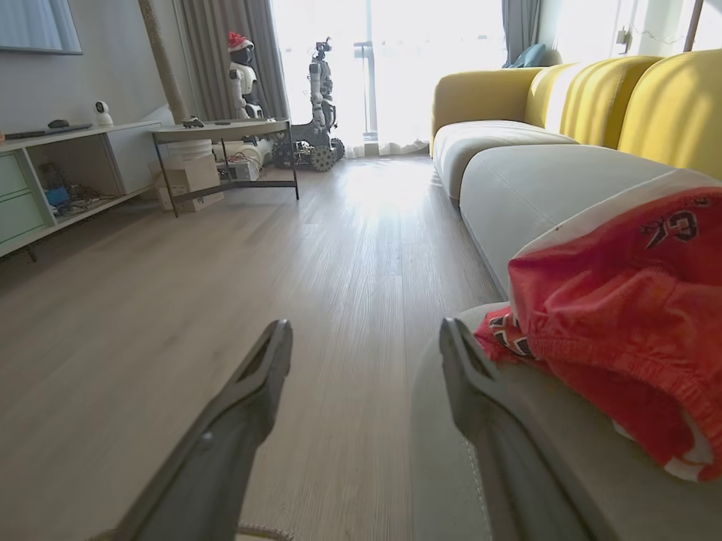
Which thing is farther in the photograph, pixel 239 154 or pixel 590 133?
pixel 239 154

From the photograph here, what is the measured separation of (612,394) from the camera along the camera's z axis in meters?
0.232

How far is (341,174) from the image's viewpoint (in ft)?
10.088

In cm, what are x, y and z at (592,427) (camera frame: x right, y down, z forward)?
(17.3, 11.7, 27.6)

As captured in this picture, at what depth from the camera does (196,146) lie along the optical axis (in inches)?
92.28

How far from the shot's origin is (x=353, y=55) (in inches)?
138.44

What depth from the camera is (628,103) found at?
1.480m

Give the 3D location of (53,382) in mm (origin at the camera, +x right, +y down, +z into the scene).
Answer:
(-785, 288, 940)

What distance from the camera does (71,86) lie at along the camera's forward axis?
2.110 meters

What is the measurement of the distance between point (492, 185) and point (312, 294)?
68.0 cm

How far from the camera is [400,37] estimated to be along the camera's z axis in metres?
3.432

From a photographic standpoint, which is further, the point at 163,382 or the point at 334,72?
the point at 334,72

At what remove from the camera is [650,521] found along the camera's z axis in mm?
214

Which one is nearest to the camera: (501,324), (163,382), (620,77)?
(501,324)

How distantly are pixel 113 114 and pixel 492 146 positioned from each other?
2.369 meters

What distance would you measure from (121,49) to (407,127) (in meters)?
2.412

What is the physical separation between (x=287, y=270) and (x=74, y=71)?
6.361ft

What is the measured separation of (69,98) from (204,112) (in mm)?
1541

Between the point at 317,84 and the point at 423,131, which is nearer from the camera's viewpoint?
the point at 317,84

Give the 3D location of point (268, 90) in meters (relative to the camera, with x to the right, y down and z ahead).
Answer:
(-0.878, -1.701, 3.518)

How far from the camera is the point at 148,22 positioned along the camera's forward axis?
7.832 ft

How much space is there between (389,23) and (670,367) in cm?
395.6

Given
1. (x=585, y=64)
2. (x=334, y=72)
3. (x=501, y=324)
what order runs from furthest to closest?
(x=334, y=72) > (x=585, y=64) > (x=501, y=324)
